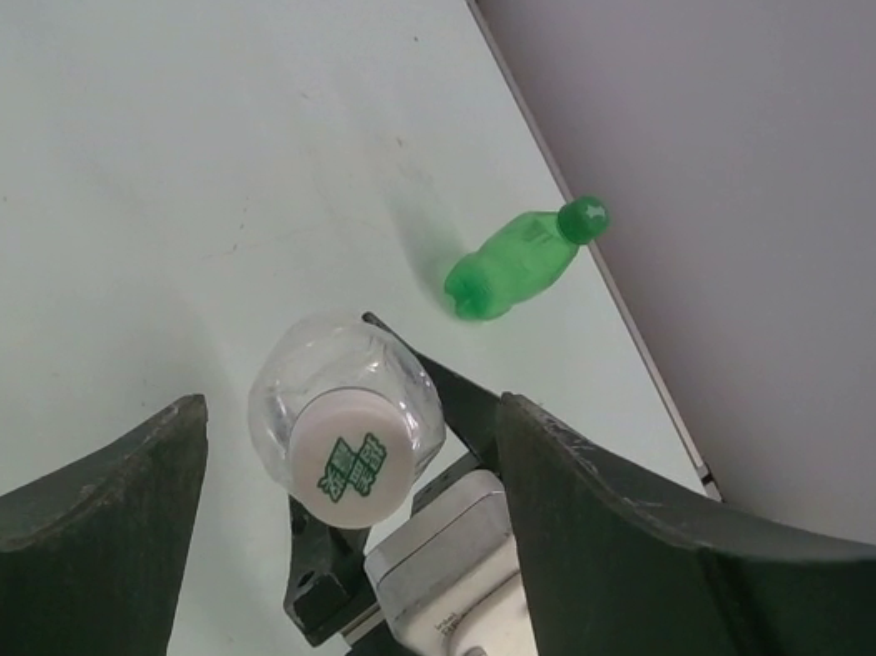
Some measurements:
### How much jaw opening does the green cap near (x=583, y=218) require? A rough figure will do. Spell it out.
Three centimetres

### How far from the camera would you say the white cap near (x=350, y=463) is? A rough figure will do. Spell it out.
Fifteen centimetres

### The green cap near (x=583, y=218) is how far from the camera? A rough figure will do. Spell it out.
Forty-five centimetres

